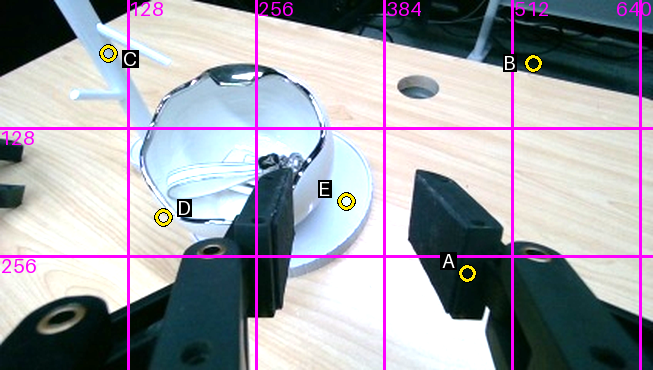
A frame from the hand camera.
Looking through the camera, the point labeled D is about 30.5 centimeters away.
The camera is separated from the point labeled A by 7.7 centimeters.
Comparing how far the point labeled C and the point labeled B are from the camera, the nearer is the point labeled C.
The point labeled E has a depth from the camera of 28.6 centimeters.
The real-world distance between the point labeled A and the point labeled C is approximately 30.5 centimeters.
